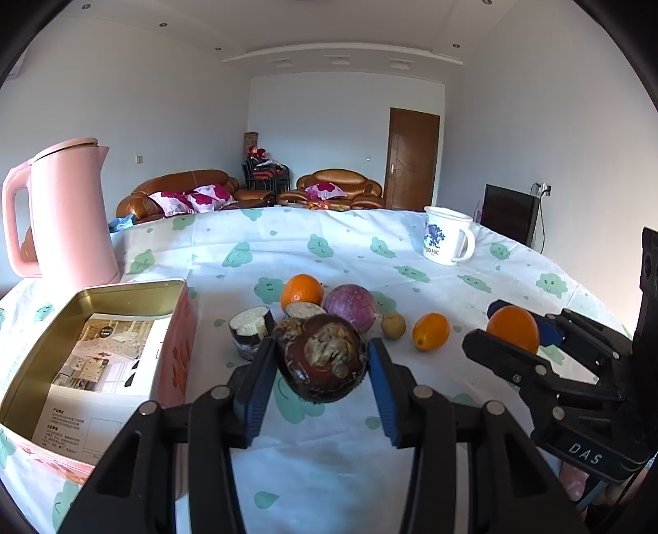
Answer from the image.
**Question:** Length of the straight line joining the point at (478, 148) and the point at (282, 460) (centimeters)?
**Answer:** 352.3 cm

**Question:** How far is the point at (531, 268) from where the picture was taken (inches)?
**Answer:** 14.0 in

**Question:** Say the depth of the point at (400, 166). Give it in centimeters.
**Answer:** 387.0 cm

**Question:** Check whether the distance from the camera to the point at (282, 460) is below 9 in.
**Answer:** Yep

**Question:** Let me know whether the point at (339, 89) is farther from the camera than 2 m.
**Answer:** Yep

